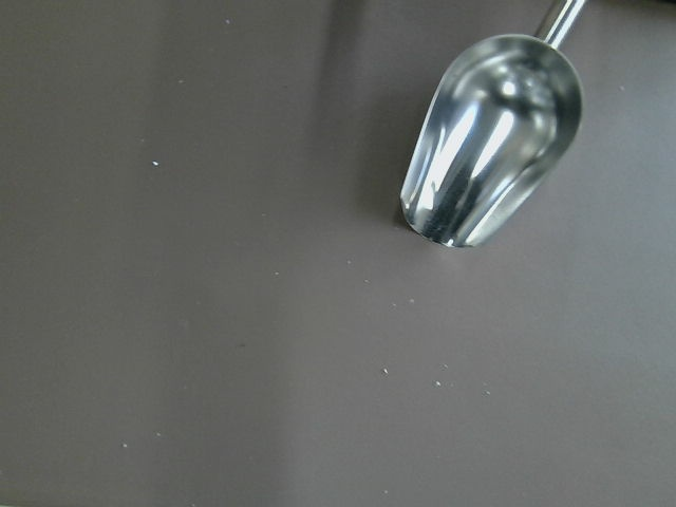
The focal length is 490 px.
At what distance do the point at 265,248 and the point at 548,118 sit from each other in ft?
0.719

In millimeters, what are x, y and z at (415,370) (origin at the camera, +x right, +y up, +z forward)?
(56, -88, 362)

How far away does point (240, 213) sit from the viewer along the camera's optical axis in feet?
1.184

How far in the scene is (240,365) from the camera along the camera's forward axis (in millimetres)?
359

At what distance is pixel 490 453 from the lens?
362mm

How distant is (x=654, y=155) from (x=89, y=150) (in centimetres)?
42.3

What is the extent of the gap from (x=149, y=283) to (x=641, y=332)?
0.368m

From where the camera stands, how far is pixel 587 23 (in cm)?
36.9

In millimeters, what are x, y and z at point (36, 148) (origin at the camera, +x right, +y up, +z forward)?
(-223, 76, 358)

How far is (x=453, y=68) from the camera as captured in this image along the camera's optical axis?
1.069 ft

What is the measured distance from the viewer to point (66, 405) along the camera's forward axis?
13.98 inches

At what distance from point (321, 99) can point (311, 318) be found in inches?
6.41

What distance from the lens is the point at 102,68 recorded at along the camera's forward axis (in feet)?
1.184

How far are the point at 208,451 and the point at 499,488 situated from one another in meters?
0.216

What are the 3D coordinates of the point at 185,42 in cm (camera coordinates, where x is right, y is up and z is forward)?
(-11.4, 15.6, 36.3)

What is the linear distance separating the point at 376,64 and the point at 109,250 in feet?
0.790

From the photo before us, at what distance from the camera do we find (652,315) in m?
0.366

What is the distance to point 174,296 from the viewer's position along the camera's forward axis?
35.9cm
